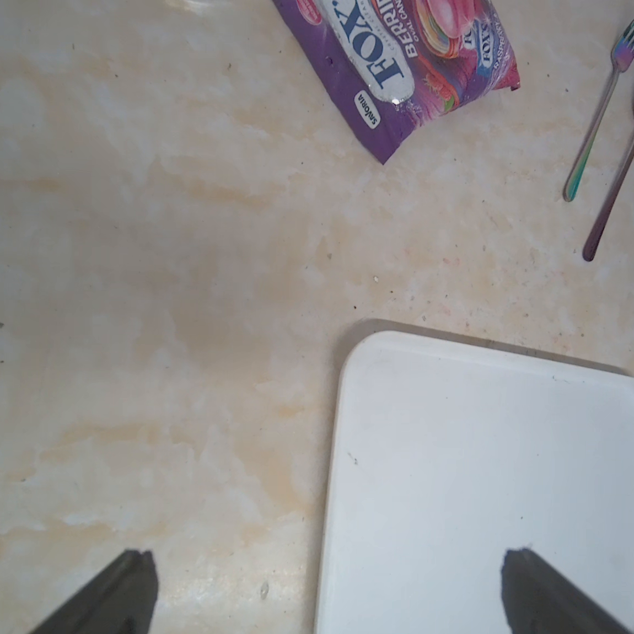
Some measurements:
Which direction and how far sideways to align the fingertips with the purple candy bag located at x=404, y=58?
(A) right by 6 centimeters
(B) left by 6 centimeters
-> A
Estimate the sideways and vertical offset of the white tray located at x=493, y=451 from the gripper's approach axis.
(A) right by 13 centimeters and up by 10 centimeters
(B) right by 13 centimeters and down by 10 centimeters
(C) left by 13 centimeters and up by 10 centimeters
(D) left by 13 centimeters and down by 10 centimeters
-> B
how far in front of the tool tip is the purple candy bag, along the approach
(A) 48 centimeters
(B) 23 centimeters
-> B
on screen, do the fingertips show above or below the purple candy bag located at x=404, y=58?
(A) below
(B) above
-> A
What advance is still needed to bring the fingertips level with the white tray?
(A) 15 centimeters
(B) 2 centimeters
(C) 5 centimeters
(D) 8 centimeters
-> A
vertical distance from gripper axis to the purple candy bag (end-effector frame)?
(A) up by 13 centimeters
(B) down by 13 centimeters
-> A
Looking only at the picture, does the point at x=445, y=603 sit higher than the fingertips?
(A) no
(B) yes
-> A
